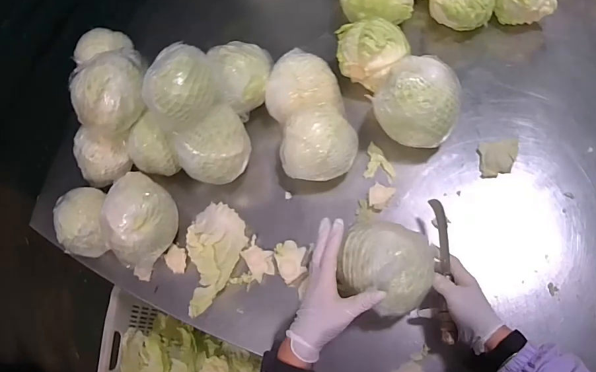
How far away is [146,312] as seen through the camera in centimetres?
103.6

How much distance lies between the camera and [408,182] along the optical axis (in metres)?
0.63

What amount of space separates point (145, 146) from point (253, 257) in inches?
9.80

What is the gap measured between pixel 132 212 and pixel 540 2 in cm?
78.7

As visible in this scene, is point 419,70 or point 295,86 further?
point 295,86

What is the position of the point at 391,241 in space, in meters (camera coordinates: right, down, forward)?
(0.108, 0.067, 0.471)

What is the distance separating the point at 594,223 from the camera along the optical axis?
0.53 m

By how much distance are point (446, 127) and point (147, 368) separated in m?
0.90

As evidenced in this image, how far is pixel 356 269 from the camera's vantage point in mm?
489

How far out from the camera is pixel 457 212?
1.938 feet

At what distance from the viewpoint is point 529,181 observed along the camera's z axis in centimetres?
58.1

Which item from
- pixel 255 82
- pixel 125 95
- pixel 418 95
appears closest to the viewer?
pixel 418 95

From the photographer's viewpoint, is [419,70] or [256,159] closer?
[419,70]

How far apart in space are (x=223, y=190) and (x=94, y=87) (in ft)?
0.93

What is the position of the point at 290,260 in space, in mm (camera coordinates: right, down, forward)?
(-14, 115, 623)

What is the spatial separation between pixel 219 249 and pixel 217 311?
0.333 ft

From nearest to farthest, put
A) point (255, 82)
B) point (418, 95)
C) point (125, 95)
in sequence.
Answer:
point (418, 95)
point (125, 95)
point (255, 82)

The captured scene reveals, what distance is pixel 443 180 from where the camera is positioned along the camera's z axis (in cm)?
61.4

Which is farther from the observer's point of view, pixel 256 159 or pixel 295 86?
pixel 256 159

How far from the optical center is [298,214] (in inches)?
25.76

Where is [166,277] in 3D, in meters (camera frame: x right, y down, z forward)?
(-0.230, 0.158, 0.662)

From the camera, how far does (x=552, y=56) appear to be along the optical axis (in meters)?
0.64

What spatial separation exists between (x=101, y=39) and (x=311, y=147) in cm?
53.2
